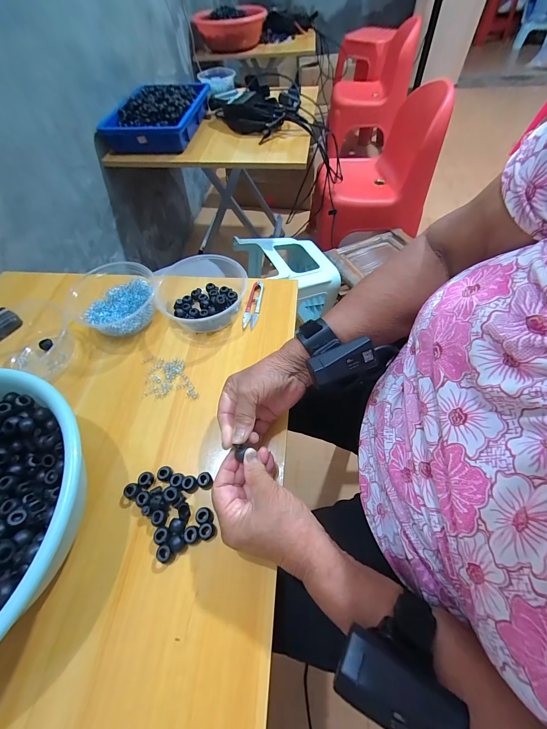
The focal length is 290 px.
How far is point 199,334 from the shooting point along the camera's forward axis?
0.459m

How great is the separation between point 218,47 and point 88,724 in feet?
6.733

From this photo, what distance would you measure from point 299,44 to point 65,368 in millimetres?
1918

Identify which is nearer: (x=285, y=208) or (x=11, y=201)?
(x=11, y=201)

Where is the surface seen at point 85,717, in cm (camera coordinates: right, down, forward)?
(-16.3, 30.6, 24.8)

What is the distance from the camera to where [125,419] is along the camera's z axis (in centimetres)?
39.6

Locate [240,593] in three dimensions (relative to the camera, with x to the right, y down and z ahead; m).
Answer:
(-0.033, 0.233, 0.291)

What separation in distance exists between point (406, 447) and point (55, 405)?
356 millimetres

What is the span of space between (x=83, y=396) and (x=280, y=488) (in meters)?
0.322

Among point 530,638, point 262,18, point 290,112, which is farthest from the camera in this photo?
point 262,18

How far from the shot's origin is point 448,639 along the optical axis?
0.205 metres

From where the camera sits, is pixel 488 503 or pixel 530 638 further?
pixel 488 503

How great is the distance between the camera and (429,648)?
0.627 ft

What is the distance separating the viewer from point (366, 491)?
0.315 metres

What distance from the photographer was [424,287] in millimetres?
298

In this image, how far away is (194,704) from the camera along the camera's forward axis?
0.810 ft

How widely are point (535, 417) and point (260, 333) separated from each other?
36.0 cm

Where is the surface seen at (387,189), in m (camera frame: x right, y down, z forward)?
(0.432, -0.662, 1.086)

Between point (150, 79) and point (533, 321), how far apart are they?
1385 millimetres

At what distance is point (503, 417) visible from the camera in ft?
0.576

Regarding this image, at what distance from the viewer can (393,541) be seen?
279 mm

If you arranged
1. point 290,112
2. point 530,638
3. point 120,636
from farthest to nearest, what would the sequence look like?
point 290,112
point 120,636
point 530,638
